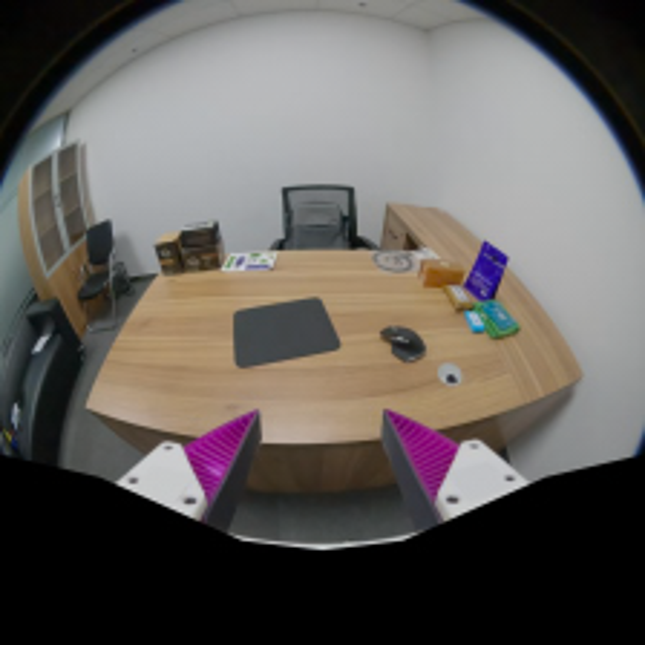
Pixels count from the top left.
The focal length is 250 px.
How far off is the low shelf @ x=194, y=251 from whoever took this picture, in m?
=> I'd estimate 0.80 metres.
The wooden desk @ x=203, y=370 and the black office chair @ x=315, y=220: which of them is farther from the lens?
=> The black office chair lies farther out.
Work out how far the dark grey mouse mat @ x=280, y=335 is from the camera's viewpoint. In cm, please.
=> I'd estimate 63 centimetres.
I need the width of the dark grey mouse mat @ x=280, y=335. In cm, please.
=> Around 26 centimetres across.
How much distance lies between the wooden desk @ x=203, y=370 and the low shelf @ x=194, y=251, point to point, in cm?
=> About 49 centimetres.
